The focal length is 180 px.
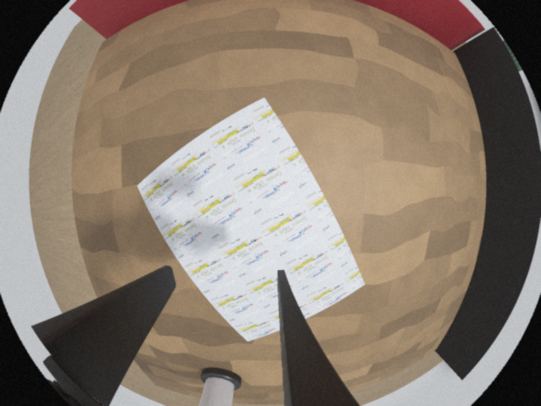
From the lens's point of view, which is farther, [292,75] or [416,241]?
[416,241]

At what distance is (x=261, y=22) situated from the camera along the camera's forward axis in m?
0.177

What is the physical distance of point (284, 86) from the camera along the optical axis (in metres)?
0.192

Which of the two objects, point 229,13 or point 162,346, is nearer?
point 229,13

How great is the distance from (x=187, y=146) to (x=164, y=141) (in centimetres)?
3.8

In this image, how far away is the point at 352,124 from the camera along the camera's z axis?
199 millimetres

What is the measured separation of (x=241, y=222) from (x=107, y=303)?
17.3cm

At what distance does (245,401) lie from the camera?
0.263 m

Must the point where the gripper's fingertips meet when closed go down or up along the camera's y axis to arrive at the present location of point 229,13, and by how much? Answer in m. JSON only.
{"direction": "up", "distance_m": 0.369}

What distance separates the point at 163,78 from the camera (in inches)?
7.28

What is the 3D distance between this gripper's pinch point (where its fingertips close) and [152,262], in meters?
0.193

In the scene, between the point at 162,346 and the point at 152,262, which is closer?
the point at 152,262

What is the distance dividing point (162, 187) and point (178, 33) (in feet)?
0.897

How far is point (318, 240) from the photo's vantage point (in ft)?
0.701

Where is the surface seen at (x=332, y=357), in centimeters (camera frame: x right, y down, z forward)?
(12.3, 30.7, 24.2)

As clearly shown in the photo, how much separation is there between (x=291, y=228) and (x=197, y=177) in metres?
0.132

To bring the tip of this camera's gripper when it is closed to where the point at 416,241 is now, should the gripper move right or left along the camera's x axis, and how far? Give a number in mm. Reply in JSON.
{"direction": "right", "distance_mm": 271}

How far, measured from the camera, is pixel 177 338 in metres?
0.230

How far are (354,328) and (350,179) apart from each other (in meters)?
0.256

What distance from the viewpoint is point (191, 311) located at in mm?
223

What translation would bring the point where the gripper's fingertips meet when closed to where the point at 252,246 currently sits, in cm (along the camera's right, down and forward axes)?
(0.6, 0.9, 11.8)

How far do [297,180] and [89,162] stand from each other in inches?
14.26

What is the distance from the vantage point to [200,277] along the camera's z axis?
216mm

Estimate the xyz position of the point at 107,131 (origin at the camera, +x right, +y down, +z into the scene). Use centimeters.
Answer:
(-27.4, -12.0, 18.9)

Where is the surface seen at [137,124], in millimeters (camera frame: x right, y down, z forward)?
(-197, -116, 191)
